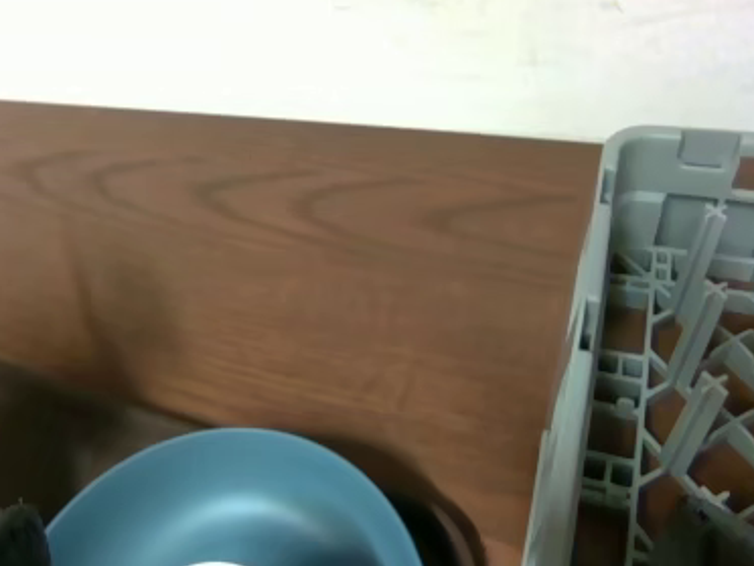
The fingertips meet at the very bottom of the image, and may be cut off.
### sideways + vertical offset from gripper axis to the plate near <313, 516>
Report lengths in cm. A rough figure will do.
Move the gripper 2 cm to the left and 16 cm down.

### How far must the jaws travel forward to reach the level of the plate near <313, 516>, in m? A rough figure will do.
0.20 m in the pointing direction.

